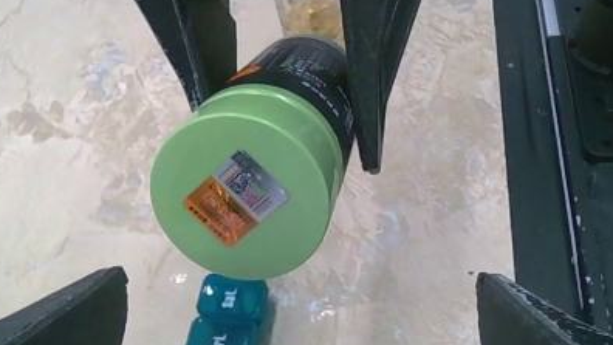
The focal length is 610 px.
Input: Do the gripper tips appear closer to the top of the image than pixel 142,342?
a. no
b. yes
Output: b
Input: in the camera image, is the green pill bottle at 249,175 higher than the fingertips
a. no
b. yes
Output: b
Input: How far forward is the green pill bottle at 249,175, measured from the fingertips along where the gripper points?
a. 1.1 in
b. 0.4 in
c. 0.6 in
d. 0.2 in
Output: a
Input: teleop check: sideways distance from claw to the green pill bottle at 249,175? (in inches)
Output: 0.5 in to the left.
